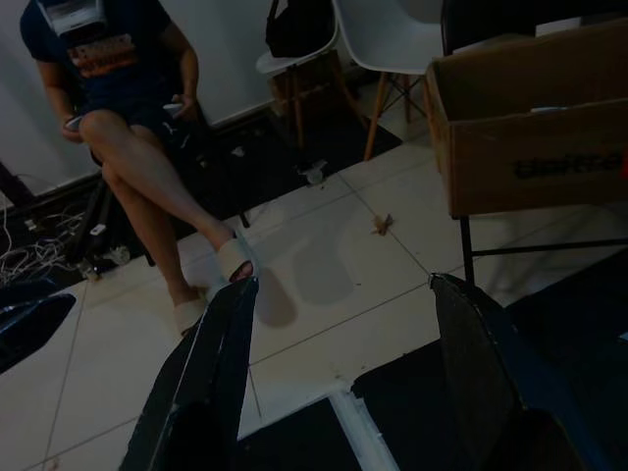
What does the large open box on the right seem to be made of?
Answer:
Brown cardboard
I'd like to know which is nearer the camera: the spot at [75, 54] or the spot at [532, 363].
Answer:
the spot at [532, 363]
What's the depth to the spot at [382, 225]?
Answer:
about 123.6 centimeters
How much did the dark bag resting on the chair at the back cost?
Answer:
I can't tell what the bag cost from this photo.
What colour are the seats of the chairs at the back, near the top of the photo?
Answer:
The chair seats are white.
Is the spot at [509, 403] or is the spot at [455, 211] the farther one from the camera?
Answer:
the spot at [455, 211]
